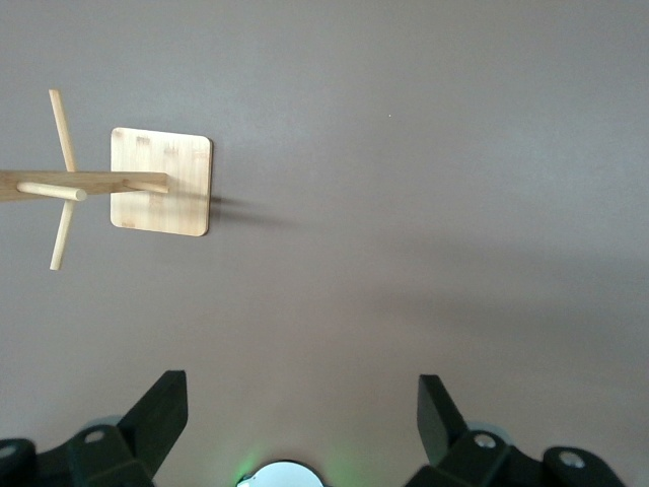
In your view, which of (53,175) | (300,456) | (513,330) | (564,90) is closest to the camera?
(53,175)

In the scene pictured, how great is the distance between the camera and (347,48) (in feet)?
1.944

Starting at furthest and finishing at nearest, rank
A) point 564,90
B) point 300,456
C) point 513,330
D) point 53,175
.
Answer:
point 300,456
point 513,330
point 564,90
point 53,175

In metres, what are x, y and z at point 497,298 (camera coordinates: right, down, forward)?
(0.284, 0.085, 0.656)

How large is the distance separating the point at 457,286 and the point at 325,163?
298 mm

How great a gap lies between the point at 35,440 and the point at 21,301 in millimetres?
275

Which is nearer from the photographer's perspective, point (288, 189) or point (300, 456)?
point (288, 189)

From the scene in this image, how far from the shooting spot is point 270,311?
0.675 meters

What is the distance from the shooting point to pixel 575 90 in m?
0.592

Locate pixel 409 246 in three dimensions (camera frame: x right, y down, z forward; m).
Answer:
(0.134, -0.003, 0.645)

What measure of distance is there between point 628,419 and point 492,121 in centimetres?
57.5

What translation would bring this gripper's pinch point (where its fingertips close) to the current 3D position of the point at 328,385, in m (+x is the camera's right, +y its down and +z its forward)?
(0.011, 0.181, 0.532)

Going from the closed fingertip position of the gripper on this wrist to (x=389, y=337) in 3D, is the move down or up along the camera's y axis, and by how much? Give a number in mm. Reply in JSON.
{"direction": "down", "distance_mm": 91}

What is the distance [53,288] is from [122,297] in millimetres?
124

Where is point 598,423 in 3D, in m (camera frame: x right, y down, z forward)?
(0.481, 0.312, 0.691)

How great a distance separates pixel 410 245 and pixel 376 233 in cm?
5.8

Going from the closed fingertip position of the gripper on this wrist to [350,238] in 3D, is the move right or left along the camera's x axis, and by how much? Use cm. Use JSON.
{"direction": "right", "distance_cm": 4.8}

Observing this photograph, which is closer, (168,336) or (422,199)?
(422,199)

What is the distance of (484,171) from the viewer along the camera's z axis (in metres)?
0.619

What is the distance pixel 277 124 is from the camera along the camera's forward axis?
0.617 m

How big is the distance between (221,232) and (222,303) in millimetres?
123

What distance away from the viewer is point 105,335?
695 mm

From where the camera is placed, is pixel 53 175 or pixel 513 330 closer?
pixel 53 175

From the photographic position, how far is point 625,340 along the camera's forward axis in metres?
0.662

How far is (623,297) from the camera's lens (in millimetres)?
648

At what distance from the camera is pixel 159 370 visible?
27.70 inches

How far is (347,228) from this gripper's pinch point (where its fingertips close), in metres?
0.490
